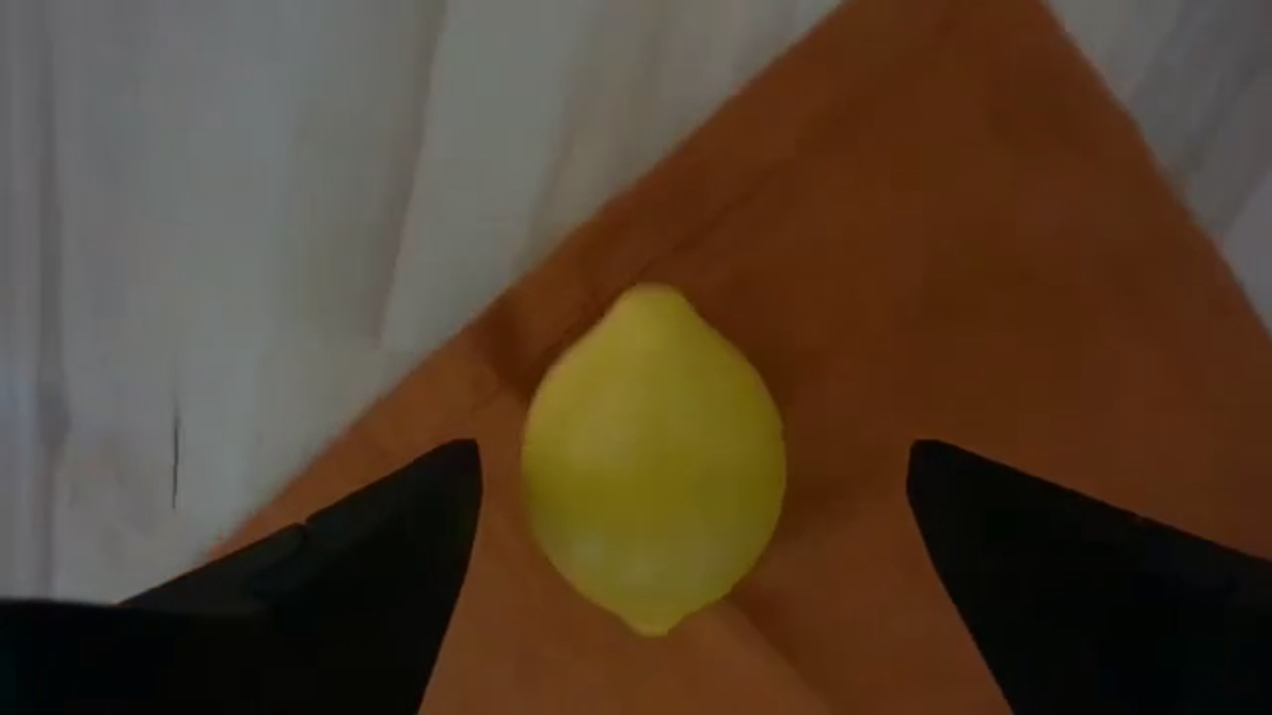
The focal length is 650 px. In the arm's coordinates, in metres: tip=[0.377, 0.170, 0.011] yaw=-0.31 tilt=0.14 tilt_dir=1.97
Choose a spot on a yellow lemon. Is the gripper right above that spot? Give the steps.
Yellow lemon: at (652, 457)
Where the gripper would land: (699, 476)
Offset right in the picture: about -0.007 m
Offset up in the picture: about 0.011 m
Picture right, in the arm's axes = (cos(yaw), sin(yaw)) = (cos(-0.31), sin(-0.31)) = (0.952, -0.305)
Picture up, in the arm's axes = (-sin(yaw), cos(yaw)) = (0.305, 0.952)
Move = offset right * picture right + offset up * picture up = -0.007 * (0.952, -0.305) + 0.011 * (0.305, 0.952) = (-0.003, 0.013) m
Target = tip + move = (0.377, 0.170) + (-0.003, 0.013) = (0.374, 0.183) m
Distance to move = sqrt((-0.003)^2 + 0.013^2) = 0.013 m
Lined up (within 0.02 m)? 0.013 < 0.02, so yes
